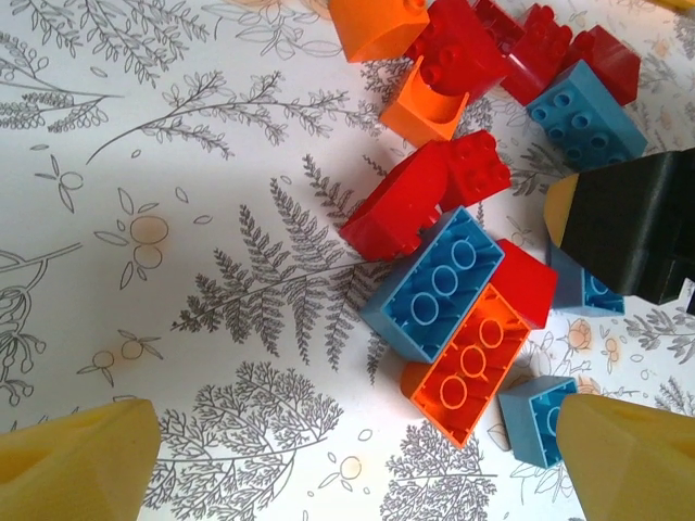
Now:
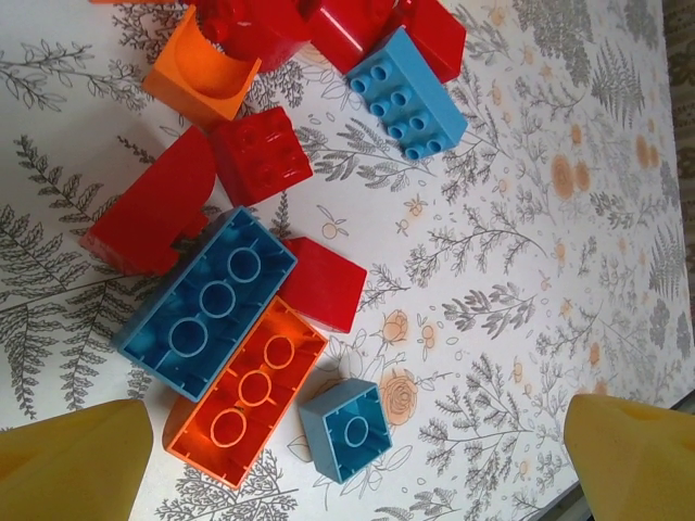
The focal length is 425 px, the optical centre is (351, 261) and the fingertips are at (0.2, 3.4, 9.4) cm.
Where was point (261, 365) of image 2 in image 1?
[477, 343]
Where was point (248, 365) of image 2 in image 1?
[467, 340]
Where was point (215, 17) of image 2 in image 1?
[432, 64]
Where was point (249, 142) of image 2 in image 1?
[464, 156]
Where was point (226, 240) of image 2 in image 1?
[450, 233]
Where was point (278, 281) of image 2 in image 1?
[490, 271]
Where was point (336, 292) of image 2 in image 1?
[532, 290]
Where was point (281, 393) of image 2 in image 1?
[492, 371]
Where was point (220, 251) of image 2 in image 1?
[446, 241]
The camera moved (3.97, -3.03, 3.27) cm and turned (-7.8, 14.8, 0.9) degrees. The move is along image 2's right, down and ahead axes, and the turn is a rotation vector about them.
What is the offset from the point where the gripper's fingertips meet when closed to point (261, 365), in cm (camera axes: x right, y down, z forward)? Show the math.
Match in image 1: (477, 343)
Lens distortion: small
With the camera's turn undone = (477, 343) rotated by (7.8, -14.8, -0.9) degrees = (363, 281)
Disparity in x = 363 - 261 = 102 px
Pixels from centre = 363 - 351 = 12 px
Depth = (focal length × move right - pixels from centre × move ahead) / disparity = (425 × 3.97 - 12 × 3.27) / 102 = (1687.25 - 39.24) / 102 = 1648.01 / 102 = 16.2 cm
Right of the camera = (x - centre x) × depth / focal length = (261 - 351) × 16.2 / 425 = -3.4 cm
Down from the camera = (y - centre y) × depth / focal length = (365 - 261) × 16.2 / 425 = 4.0 cm
Offset = (right, down, depth) - fingertips = (-3.4, 4.0, 16.2) - (0.2, 3.4, 9.4) = (-3.6, 0.6, 6.8) cm
Between the fingers? no
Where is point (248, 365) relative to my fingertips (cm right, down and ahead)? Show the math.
Match in image 1: (467, 340)
Lens distortion: small
With the camera's turn undone = (467, 340) rotated by (7.8, -14.8, -0.9) degrees = (354, 278)
Disparity in x = 354 - 248 = 106 px
Pixels from centre = 354 - 351 = 3 px
Depth = (focal length × move right - pixels from centre × move ahead) / disparity = (425 × 3.97 - 3 × 3.27) / 106 = (1687.25 - 9.81) / 106 = 1677.44 / 106 = 15.8 cm
Right of the camera = (x - centre x) × depth / focal length = (248 - 351) × 15.8 / 425 = -3.8 cm
Down from the camera = (y - centre y) × depth / focal length = (365 - 261) × 15.8 / 425 = 3.9 cm
Offset = (right, down, depth) - fingertips = (-3.8, 3.9, 15.8) - (0.2, 3.4, 9.4) = (-4.0, 0.5, 6.4) cm
Between the fingers? no
